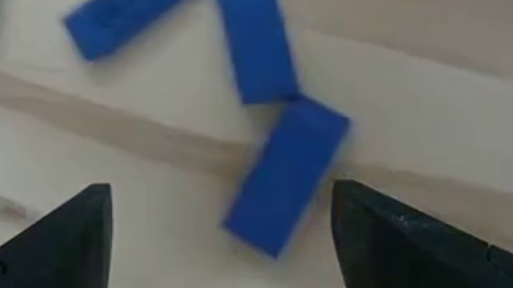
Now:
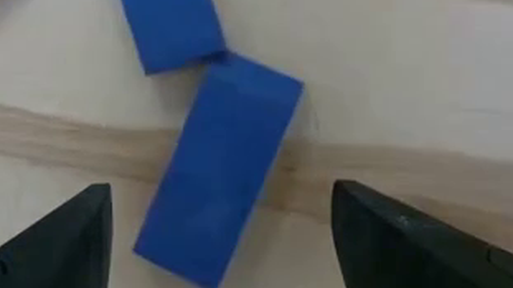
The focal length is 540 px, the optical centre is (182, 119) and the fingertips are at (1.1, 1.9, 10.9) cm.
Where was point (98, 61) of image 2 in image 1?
[208, 93]
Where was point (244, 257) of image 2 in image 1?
[302, 238]
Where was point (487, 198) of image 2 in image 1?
[481, 214]
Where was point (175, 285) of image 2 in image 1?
[249, 253]
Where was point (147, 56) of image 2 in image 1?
[244, 93]
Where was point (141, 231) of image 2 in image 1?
[229, 212]
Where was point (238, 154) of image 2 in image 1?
[301, 165]
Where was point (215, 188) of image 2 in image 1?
[280, 187]
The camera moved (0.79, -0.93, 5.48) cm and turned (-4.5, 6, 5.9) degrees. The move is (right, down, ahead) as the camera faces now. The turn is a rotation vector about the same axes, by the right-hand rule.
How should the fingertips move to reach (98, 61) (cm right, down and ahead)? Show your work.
Same point in image 1: (208, 93)
Lens distortion: small
Without the rotation = (208, 93) rotated by (4.5, -6, -5.9) degrees = (146, 51)
Shift in x = 146 - 98 = 48 px
Pixels from centre = 146 - 182 = -36 px
Depth = (focal length * move right - pixels from centre * move ahead) / shift = (540 * 0.79 - (-36) * 5.48) / 48 = (426.6 - (-197.28)) / 48 = 623.88 / 48 = 13.0 cm
Right of the camera = (x - centre x) * depth / focal length = (98 - 182) * 13.0 / 540 = -2.0 cm
Down from the camera = (y - centre y) * depth / focal length = (61 - 119) * 13.0 / 540 = -1.4 cm
Offset = (right, down, depth) - fingertips = (-2.0, -1.4, 13.0) - (1.1, 1.9, 10.9) = (-3.1, -3.3, 2.1) cm
Would the fingertips close on that exact spot? no
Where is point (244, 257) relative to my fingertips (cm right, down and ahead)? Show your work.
Same point in image 1: (302, 238)
Lens distortion: small
Without the rotation = (302, 238) rotated by (4.5, -6, -5.9) degrees = (252, 183)
Shift in y = 183 - 257 = -74 px
Pixels from centre = 183 - 119 = 64 px
Depth = (focal length * move down - pixels from centre * move ahead) / shift = (540 * (-0.93) - 64 * 5.48) / (-74) = (-502.2 - 350.72) / (-74) = -852.92 / (-74) = 11.5 cm
Right of the camera = (x - centre x) * depth / focal length = (244 - 182) * 11.5 / 540 = 1.3 cm
Down from the camera = (y - centre y) * depth / focal length = (257 - 119) * 11.5 / 540 = 2.9 cm
Offset = (right, down, depth) - fingertips = (1.3, 2.9, 11.5) - (1.1, 1.9, 10.9) = (0.2, 1.0, 0.6) cm
Would the fingertips close on that exact spot? maybe
